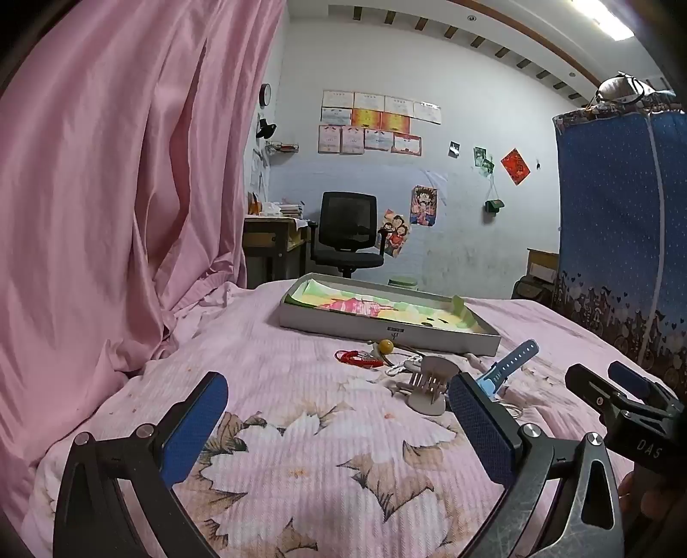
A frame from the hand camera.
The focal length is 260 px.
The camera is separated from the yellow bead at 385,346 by 30.6 cm.
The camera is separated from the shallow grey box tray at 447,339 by 35.9 cm.
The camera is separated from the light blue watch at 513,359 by 22.8 cm.
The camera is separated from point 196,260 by 80.9 cm.
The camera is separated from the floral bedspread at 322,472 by 13.3 cm.
